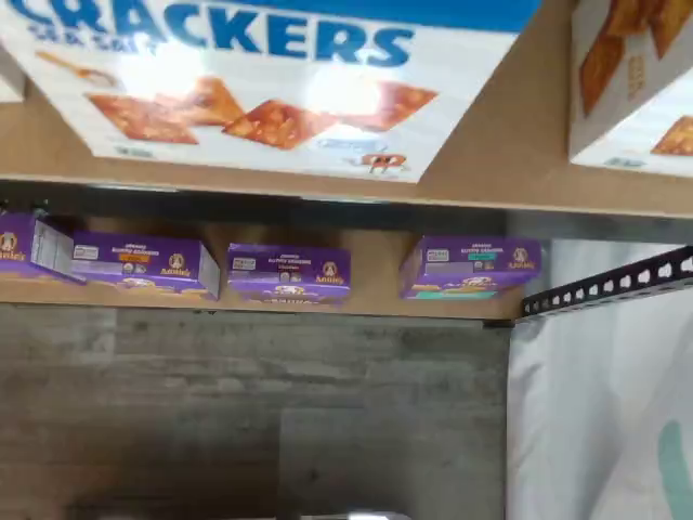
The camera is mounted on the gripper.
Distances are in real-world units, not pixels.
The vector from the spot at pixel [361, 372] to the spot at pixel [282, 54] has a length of thirty-three inches.
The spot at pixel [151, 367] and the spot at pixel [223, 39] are thirty-four inches apart.
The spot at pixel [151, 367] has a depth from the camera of thirty-eight inches.
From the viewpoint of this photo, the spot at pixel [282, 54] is seven inches away.
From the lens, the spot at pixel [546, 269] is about thirty-eight inches away.
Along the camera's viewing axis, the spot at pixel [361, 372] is thirty-nine inches out.
